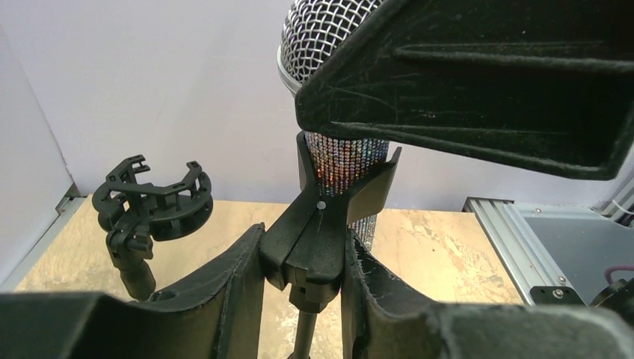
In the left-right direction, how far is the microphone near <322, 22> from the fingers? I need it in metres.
right 0.008 meters
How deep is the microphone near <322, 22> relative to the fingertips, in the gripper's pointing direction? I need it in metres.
0.018 meters
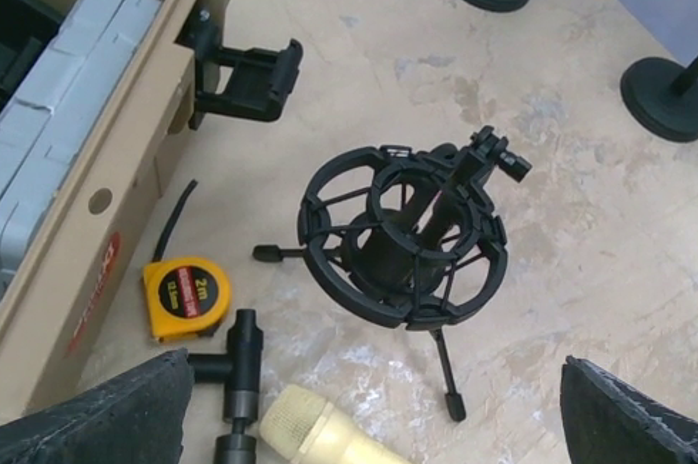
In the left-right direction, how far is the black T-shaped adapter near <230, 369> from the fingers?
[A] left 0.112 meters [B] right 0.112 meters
A
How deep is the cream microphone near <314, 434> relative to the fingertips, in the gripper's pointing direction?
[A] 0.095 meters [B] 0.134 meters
A
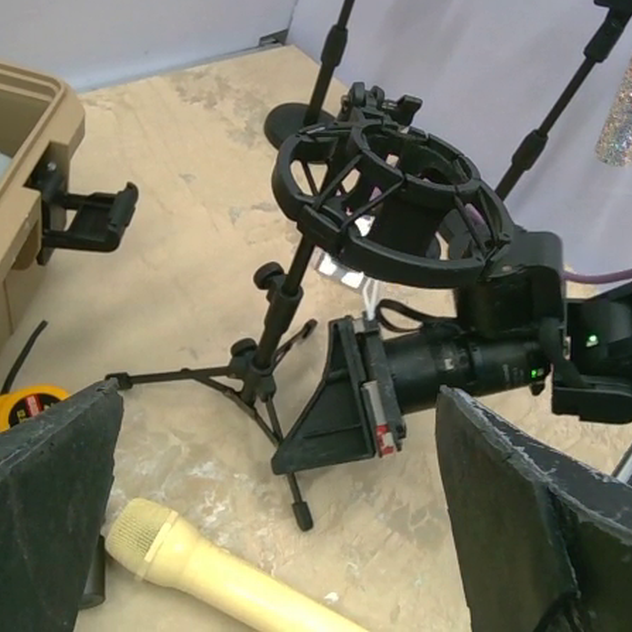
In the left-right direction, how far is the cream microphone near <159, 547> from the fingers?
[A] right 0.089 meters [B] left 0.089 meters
B
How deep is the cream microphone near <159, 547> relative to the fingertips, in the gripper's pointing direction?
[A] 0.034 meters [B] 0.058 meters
B
